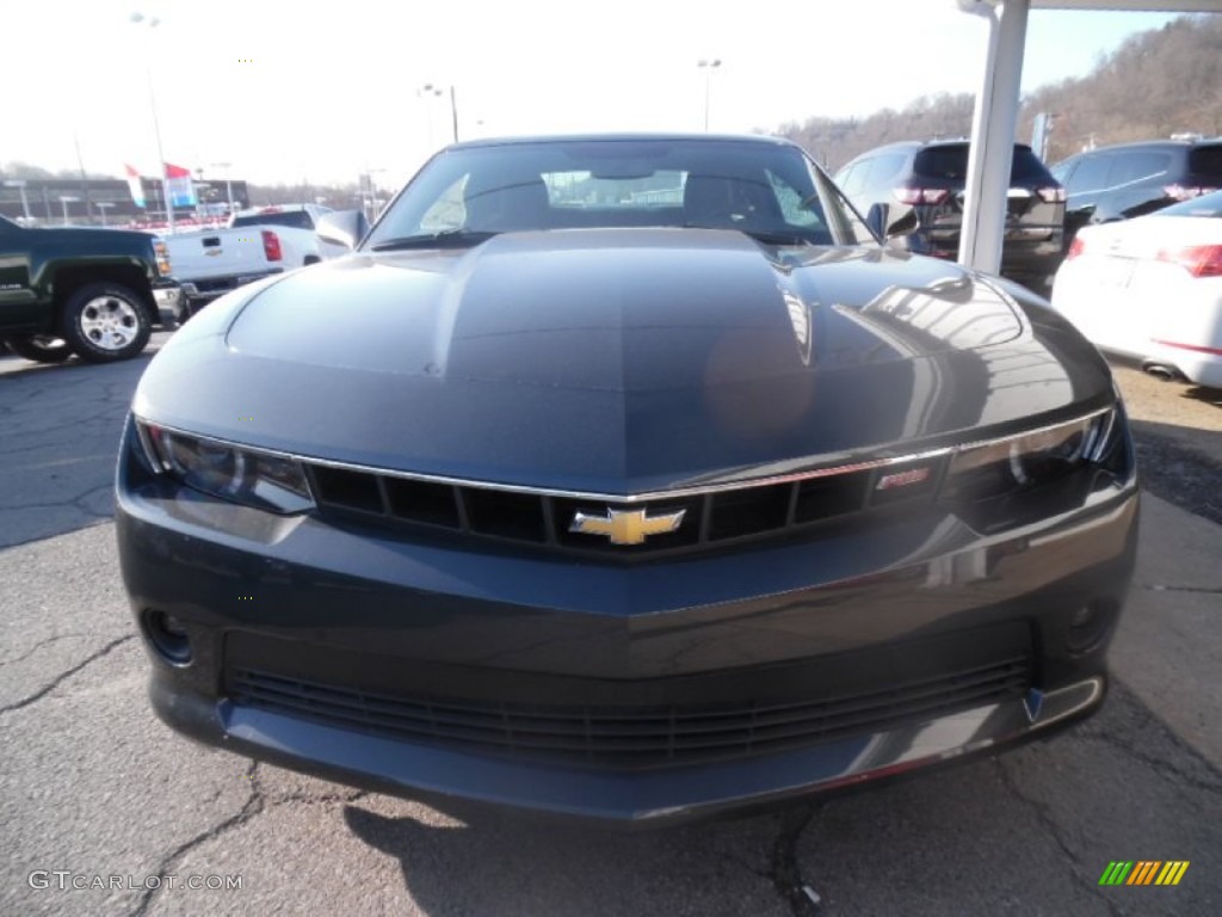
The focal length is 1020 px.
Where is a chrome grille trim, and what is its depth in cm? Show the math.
Pixel: (656, 493)
Edges: (136, 419), (1104, 412)
Span in pixels = √((1104 − 136)² + (419 − 412)²) = 968 px
Physical span ≈ 163.6 cm
Distance from the camera = focal length × physical span ÷ span in pixels = 1020 × 163.6 ÷ 968 = 172.4 cm
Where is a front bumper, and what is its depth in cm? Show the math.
Pixel: (622, 654)
Edges: (153, 647), (1106, 647)
Span in pixels = 1106 − 153 = 953 px
Physical span ≈ 165.9 cm
Distance from the camera = focal length × physical span ÷ span in pixels = 1020 × 165.9 ÷ 953 = 177.6 cm
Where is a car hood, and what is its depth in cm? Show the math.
Pixel: (618, 361)
Edges: (149, 368), (1096, 354)
Span in pixels = √((1096 − 149)² + (368 − 354)²) = 947 px
Physical span ≈ 179.6 cm
Distance from the camera = focal length × physical span ÷ span in pixels = 1020 × 179.6 ÷ 947 = 193.4 cm
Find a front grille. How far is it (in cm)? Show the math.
Pixel: (630, 721)
Edges: (240, 703), (1028, 684)
Span in pixels = √((1028 − 240)² + (703 − 684)²) = 788 px
Physical span ≈ 139.2 cm
Distance from the camera = focal length × physical span ÷ span in pixels = 1020 × 139.2 ÷ 788 = 180.2 cm
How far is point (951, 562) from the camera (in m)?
1.763
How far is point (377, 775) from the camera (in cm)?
181.0
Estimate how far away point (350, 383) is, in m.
1.873
